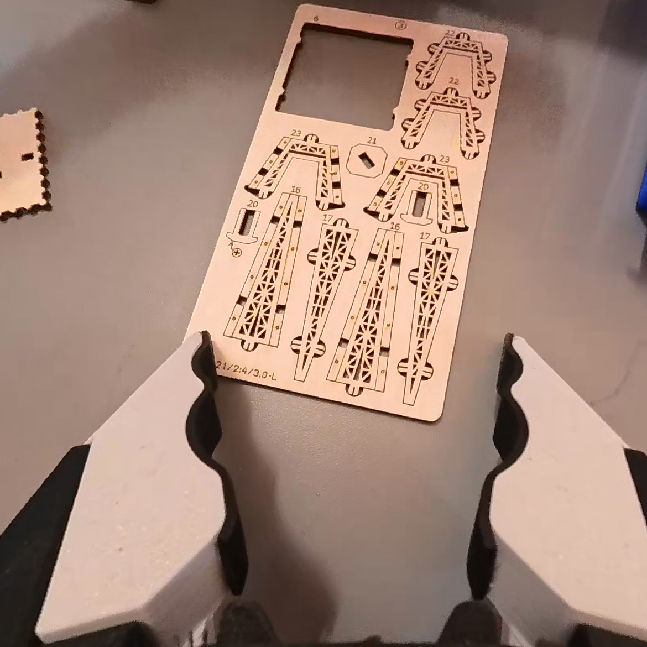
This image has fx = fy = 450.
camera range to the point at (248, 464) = 142 mm
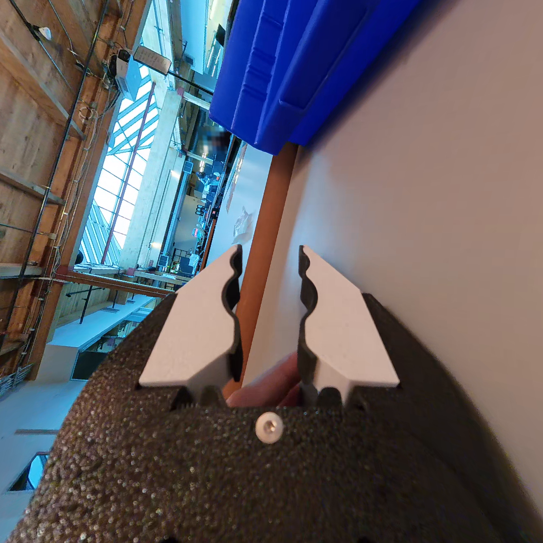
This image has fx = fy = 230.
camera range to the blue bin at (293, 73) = 156 mm
